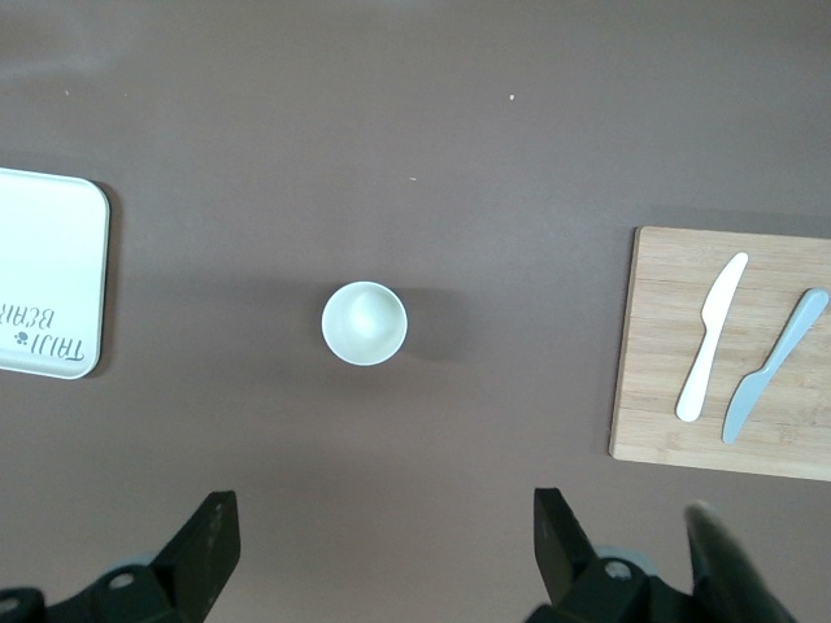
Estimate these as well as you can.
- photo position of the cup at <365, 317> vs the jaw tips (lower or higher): higher
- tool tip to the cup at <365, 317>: 15.0 in
